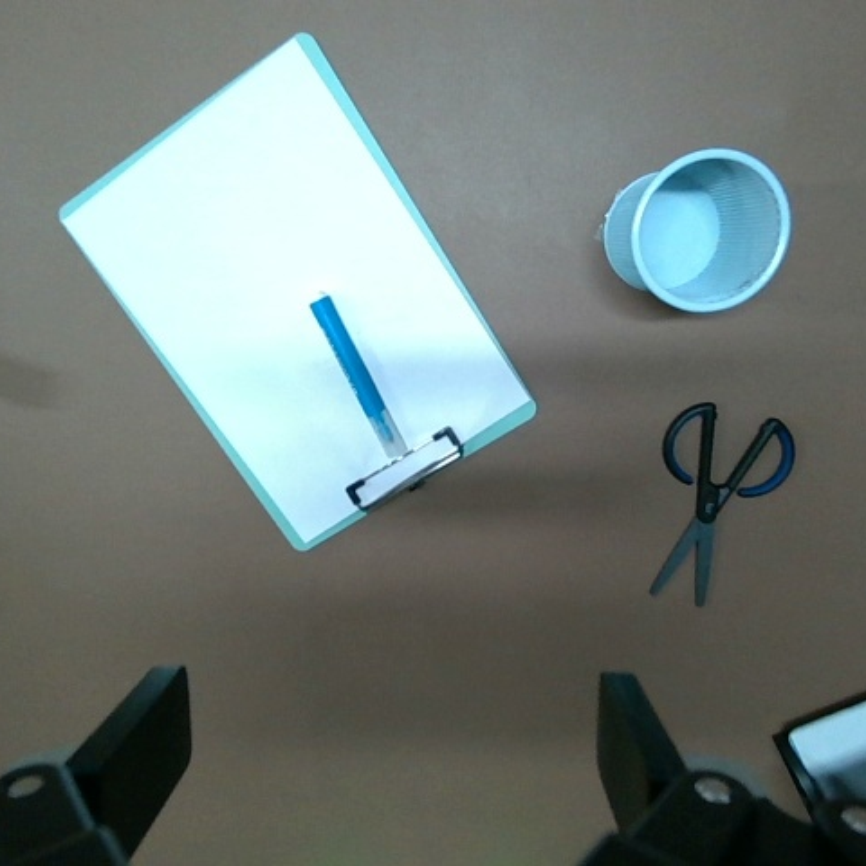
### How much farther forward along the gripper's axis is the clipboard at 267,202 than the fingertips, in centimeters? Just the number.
35.2

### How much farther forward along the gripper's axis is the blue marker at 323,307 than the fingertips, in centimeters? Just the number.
34.7

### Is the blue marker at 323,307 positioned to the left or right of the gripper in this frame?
left

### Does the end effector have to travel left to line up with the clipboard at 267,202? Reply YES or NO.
YES.

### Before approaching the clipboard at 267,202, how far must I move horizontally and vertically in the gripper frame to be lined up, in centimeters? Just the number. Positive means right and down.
[-11.2, -18.5]

